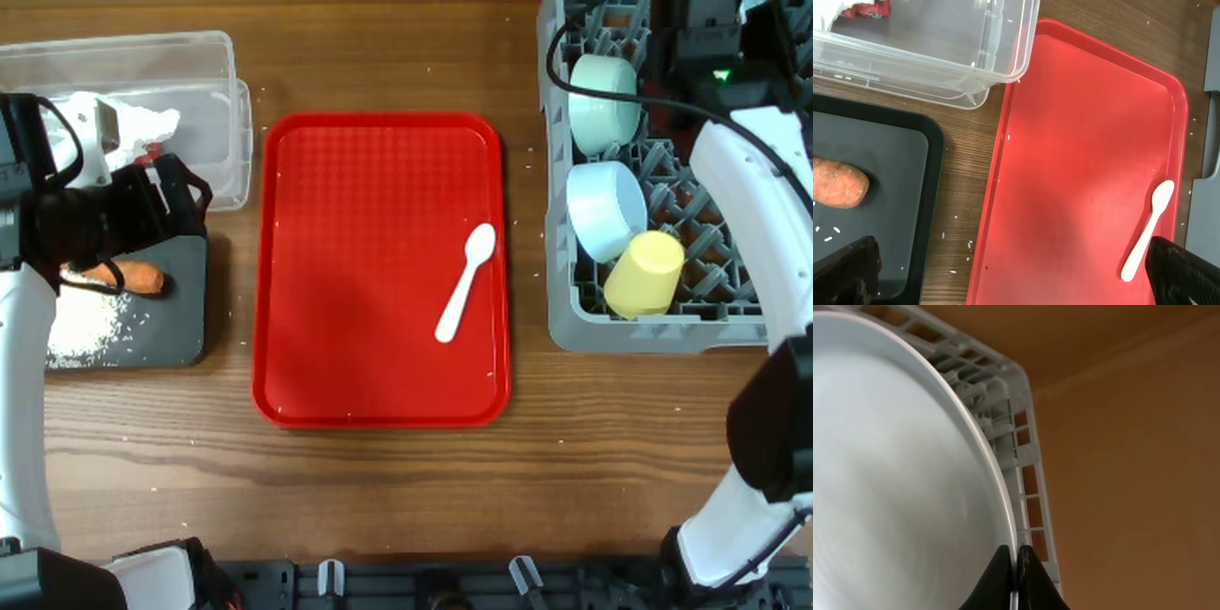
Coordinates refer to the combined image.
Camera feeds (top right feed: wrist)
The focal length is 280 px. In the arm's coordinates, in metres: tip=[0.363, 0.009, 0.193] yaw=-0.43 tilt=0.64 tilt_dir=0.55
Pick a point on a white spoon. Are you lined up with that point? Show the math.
White spoon: at (1148, 228)
Where the gripper would land if it went straight down: (937, 195)
Gap right in the picture: about 0.293 m
Gap up in the picture: about -0.055 m
Picture right, in the arm's axes = (cos(yaw), sin(yaw)) = (cos(-0.43), sin(-0.43)) = (0.909, -0.417)
Picture up, in the arm's axes = (-sin(yaw), cos(yaw)) = (0.417, 0.909)
Move = gap right * picture right + gap up * picture up = 0.293 * (0.909, -0.417) + (-0.055) * (0.417, 0.909) = (0.243, -0.172) m
New position = tip + move = (0.363, 0.009) + (0.243, -0.172) = (0.606, -0.163) m
Distance to move = sqrt(0.243^2 + (-0.172)^2) = 0.298 m
Lined up (within 0.02 m)? 0.298 >= 0.02, so no
